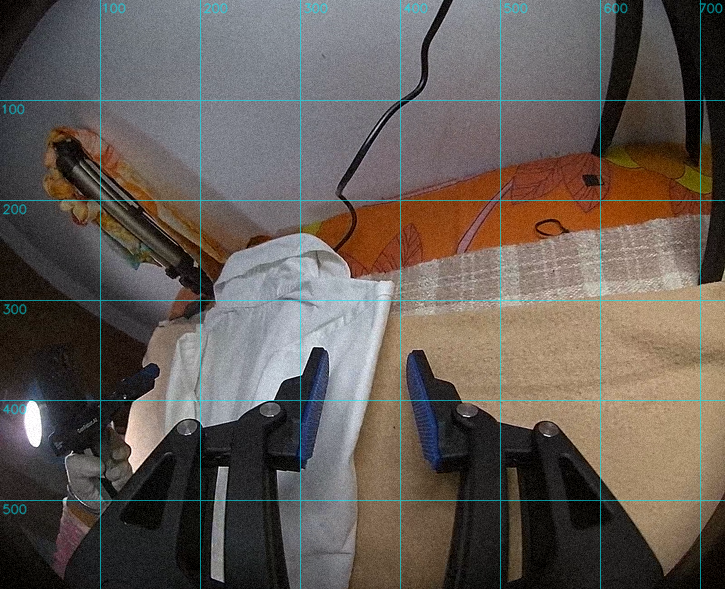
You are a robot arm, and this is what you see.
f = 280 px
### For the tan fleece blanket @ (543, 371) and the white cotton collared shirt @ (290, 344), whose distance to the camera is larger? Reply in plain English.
Probably the white cotton collared shirt.

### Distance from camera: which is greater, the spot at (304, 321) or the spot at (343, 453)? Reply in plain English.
The spot at (304, 321) is further away.

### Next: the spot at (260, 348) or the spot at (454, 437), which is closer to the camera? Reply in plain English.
The spot at (454, 437) is the nearer one.

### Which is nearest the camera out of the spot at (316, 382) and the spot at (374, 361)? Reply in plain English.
The spot at (316, 382), by the look of it.

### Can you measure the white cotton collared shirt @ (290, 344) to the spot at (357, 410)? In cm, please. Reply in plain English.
Estimated: 6.0 centimeters.

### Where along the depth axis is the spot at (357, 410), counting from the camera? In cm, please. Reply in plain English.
Its depth is about 11.8 centimeters.

